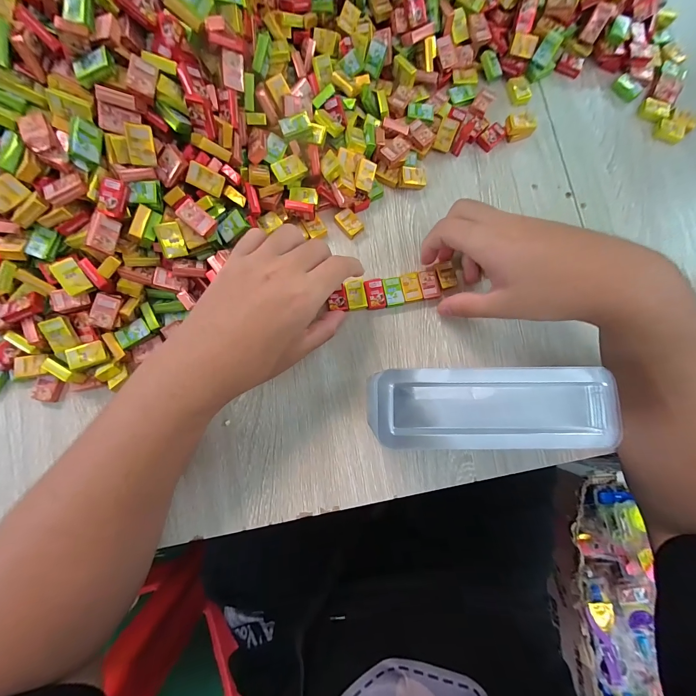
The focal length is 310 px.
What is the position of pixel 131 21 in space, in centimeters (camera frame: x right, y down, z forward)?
(-15.5, -23.4, 22.2)

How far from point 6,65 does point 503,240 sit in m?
0.355

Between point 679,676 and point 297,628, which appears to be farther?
point 297,628

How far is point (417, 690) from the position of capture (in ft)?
0.902

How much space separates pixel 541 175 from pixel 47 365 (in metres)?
0.476

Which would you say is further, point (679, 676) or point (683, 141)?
point (683, 141)

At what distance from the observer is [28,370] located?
0.253 meters

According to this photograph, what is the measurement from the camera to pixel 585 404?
0.188m

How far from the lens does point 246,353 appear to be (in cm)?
20.0

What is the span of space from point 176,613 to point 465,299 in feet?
2.418

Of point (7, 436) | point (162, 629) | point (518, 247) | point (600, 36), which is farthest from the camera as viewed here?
point (162, 629)

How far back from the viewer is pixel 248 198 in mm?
261

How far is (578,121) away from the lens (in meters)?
0.324

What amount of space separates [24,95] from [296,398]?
0.286 m

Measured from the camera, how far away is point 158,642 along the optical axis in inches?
20.18

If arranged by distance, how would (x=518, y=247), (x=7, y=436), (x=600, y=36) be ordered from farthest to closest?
1. (x=600, y=36)
2. (x=7, y=436)
3. (x=518, y=247)

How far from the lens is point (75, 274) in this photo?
238 mm

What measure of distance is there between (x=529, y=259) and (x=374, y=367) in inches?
5.62

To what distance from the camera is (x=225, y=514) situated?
0.257 m

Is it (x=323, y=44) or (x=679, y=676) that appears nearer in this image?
(x=679, y=676)

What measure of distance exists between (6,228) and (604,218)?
1.704 feet

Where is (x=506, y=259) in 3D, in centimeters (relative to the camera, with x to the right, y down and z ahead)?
(10.9, -6.0, 21.2)

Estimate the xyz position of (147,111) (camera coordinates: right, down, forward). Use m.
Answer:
(-0.150, -0.177, 0.231)
